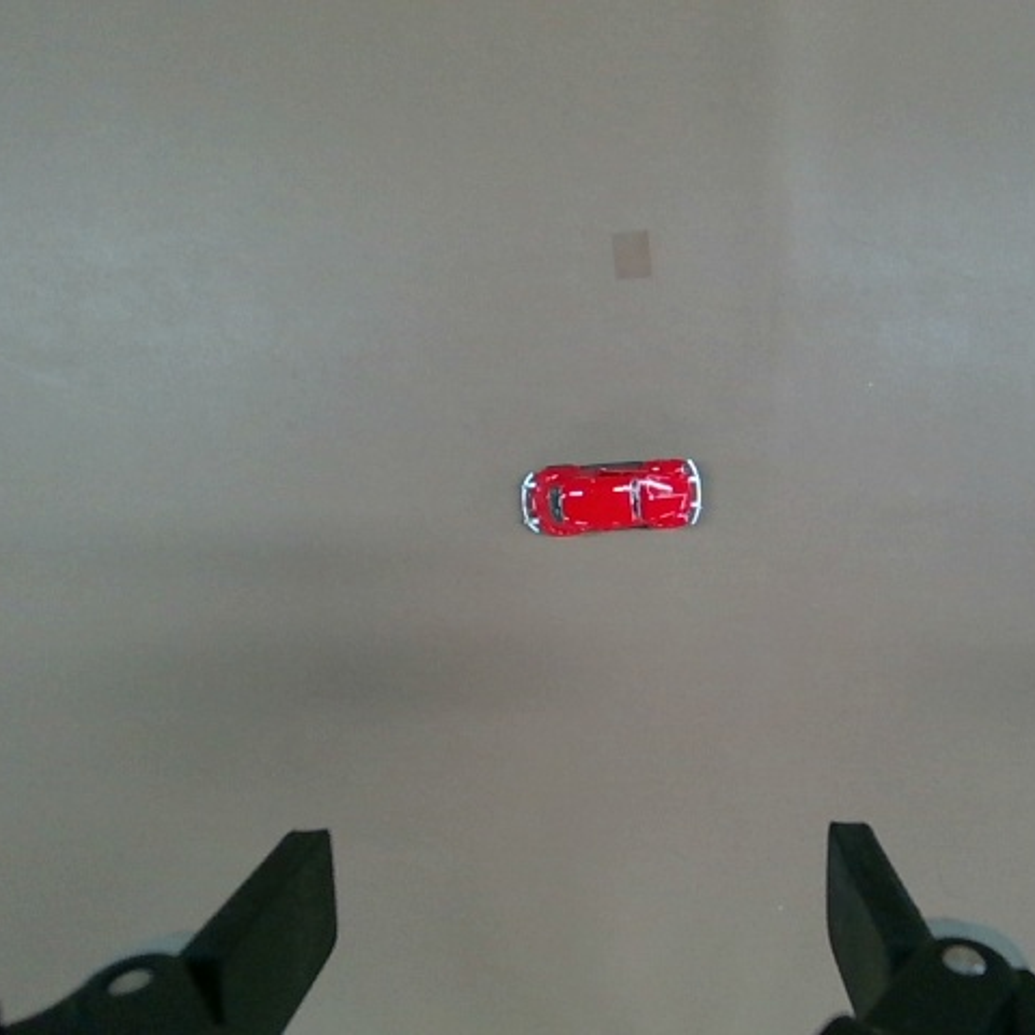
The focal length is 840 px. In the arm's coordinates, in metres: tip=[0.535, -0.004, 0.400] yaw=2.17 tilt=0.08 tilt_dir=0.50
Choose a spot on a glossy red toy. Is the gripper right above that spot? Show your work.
Glossy red toy: at (647, 494)
Spot straight below the gripper: (627, 527)
Gap right in the image: about 0.014 m
Gap up in the image: about 0.021 m
Image right, in the arm's axes = (cos(yaw), sin(yaw)) = (cos(2.17), sin(2.17)) = (-0.564, 0.826)
Image up, in the arm's axes = (-sin(yaw), cos(yaw)) = (-0.826, -0.564)
Move = gap right * image right + gap up * image up = 0.014 * (-0.564, 0.826) + 0.021 * (-0.826, -0.564) = (-0.025, 0.000) m
Goal = tip + move = (0.535, -0.004) + (-0.025, 0.000) = (0.510, -0.004) m
Distance to move = sqrt((-0.025)^2 + 0.000^2) = 0.025 m
Lined up (within 0.02 m)? 0.025 >= 0.02, so no
